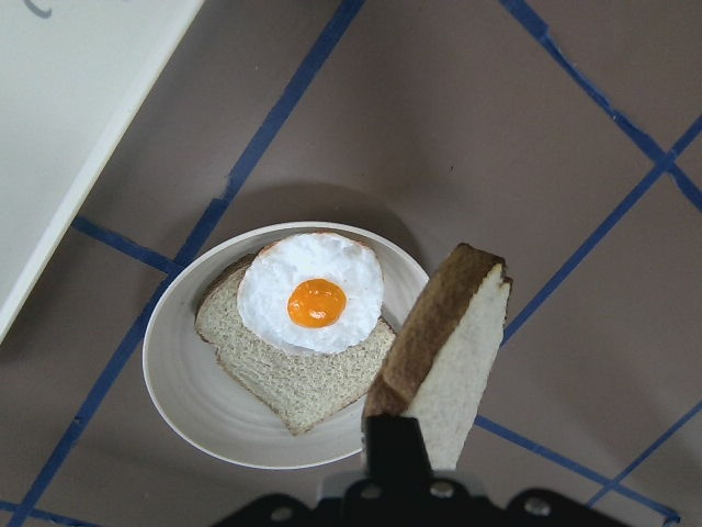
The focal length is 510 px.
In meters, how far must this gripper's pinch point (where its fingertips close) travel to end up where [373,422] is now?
0.015

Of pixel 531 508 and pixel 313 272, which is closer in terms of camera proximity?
pixel 531 508

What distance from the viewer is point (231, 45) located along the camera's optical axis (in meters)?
0.270

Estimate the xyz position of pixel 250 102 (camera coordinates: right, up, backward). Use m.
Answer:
(-0.057, 0.090, -0.284)

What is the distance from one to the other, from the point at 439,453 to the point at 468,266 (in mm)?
71

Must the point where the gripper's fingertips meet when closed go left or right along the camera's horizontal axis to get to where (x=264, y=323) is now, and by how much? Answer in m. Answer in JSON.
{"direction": "left", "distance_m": 0.068}

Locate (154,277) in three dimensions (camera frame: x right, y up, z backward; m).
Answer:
(-0.125, -0.009, -0.320)

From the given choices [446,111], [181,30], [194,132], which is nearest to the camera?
[181,30]

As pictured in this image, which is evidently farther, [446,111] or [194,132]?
[446,111]

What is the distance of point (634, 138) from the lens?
1.126 feet

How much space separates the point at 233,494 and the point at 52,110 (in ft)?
1.045

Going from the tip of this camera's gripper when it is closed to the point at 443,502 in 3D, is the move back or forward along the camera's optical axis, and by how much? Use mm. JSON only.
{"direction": "back", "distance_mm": 52}

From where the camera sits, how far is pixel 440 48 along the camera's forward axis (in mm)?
292

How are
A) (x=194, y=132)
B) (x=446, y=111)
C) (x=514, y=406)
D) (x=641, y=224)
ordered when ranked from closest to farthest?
(x=194, y=132) < (x=446, y=111) < (x=641, y=224) < (x=514, y=406)

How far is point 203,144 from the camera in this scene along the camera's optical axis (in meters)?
0.289

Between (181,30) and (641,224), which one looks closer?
(181,30)

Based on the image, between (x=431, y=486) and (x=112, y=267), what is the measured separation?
26.2 cm

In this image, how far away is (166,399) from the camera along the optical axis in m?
0.335

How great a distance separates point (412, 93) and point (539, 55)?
0.080 metres

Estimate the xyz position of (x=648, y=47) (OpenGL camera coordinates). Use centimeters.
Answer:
(18.4, 13.4, -31.6)

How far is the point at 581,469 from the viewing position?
0.499 m

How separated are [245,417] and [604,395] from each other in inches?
12.42

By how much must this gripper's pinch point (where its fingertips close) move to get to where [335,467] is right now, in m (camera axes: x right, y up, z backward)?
(-0.027, -0.115, -0.272)

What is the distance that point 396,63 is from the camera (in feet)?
0.952

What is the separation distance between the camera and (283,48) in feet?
0.903

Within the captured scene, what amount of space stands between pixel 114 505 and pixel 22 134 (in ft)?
0.957

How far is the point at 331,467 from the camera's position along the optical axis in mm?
431
